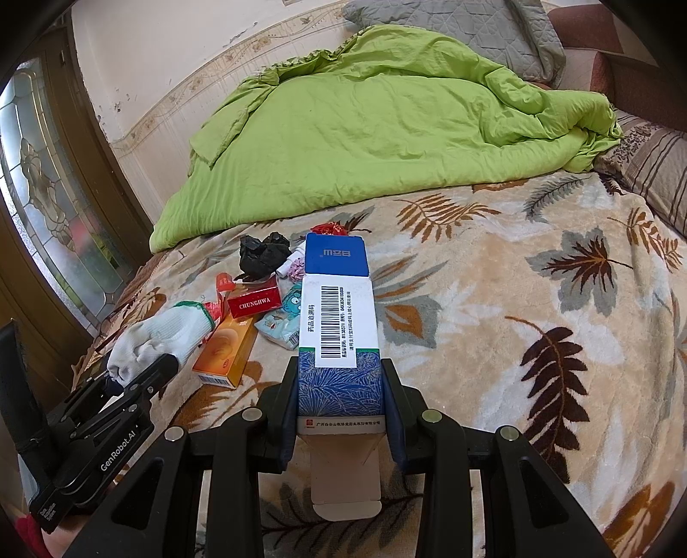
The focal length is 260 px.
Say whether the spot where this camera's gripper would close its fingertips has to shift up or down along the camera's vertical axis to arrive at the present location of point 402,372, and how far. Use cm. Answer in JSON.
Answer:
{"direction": "down", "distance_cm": 2.0}

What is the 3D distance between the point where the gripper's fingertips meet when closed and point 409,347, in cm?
9.1

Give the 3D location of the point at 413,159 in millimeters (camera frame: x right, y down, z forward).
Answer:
(139, -256, 430)

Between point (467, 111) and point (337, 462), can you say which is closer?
point (337, 462)

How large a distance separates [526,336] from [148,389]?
283mm

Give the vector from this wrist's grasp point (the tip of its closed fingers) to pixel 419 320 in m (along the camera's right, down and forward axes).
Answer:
(0.068, -0.016, 0.090)

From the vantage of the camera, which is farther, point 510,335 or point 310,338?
point 510,335

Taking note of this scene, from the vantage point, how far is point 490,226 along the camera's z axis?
0.871ft

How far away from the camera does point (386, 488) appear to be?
0.411ft

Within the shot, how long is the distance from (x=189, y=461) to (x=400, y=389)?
7.7 centimetres

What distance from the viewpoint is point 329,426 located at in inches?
3.59

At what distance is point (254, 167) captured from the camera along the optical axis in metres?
0.51

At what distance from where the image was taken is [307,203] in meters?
0.48

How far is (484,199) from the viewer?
337 mm

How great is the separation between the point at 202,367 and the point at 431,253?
10.82 inches

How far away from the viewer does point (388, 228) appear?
0.36 metres

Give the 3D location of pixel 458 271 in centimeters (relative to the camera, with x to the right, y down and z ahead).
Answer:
(11.7, -2.4, 23.8)

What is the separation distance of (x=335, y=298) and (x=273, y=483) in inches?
5.47

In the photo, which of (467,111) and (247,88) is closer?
(467,111)

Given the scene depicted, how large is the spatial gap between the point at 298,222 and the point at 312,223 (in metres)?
0.04

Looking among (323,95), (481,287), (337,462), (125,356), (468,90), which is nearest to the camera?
(337,462)

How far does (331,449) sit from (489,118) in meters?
0.62

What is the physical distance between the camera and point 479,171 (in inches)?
14.55

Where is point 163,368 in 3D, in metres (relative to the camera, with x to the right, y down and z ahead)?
(-0.130, 0.053, 0.159)

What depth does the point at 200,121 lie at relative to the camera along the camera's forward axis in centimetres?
73.8

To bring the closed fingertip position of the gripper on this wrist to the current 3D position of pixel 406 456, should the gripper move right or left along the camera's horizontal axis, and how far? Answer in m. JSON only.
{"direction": "right", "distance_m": 0.019}

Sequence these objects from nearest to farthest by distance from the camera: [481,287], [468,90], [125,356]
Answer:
1. [125,356]
2. [481,287]
3. [468,90]
